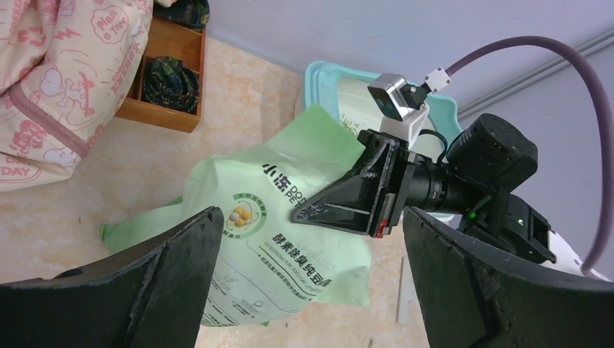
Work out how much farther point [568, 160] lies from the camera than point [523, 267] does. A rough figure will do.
70 cm
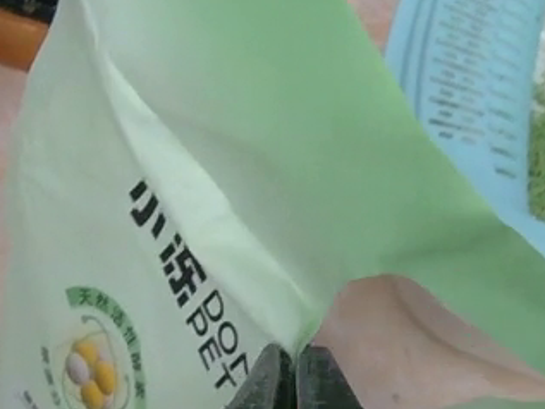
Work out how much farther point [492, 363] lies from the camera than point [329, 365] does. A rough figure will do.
30 cm
